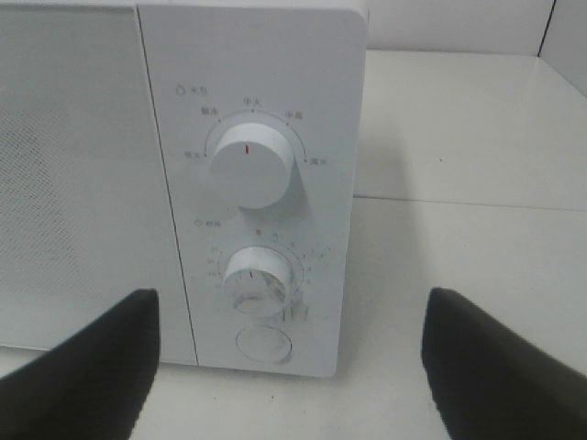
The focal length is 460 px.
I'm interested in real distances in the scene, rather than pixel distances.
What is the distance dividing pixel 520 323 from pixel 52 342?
1.146 ft

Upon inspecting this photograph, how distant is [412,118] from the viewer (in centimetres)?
70.9

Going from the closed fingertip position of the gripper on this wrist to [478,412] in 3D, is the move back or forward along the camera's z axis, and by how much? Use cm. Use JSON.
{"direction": "back", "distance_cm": 2.7}

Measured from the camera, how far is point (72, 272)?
277 mm

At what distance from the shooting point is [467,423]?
0.098 meters

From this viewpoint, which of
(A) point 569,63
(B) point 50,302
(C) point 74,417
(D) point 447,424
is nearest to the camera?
(C) point 74,417

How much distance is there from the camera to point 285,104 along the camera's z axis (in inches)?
7.98

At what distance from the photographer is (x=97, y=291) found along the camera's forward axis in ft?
0.930

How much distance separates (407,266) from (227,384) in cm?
19.5

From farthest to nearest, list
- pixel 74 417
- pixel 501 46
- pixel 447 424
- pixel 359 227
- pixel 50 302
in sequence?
pixel 501 46, pixel 359 227, pixel 50 302, pixel 447 424, pixel 74 417

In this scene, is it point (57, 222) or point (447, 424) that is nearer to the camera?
point (447, 424)

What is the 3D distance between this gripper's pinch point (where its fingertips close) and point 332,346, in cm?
17.9

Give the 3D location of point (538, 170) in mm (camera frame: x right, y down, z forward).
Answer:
(303, -38, 571)

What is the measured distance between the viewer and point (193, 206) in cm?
23.8

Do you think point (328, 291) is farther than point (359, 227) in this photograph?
No

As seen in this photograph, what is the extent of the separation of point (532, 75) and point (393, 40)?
11.24 inches

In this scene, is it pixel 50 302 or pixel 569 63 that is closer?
pixel 50 302

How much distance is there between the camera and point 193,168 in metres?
0.225

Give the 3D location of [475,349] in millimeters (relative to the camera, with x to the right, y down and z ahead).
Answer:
(37, 30, 94)

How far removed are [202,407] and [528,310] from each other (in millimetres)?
269

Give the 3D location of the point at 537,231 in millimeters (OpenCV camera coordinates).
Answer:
(248, 30, 471)

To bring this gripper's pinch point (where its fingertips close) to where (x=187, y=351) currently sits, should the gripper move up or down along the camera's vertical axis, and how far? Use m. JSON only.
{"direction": "down", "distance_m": 0.068}

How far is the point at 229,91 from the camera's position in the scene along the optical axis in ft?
0.664

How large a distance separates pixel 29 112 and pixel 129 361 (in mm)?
171

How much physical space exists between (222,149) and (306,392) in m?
0.196

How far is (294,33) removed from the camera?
7.34 inches

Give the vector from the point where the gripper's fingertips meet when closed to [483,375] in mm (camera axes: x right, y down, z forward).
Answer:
(37, 3, -30)
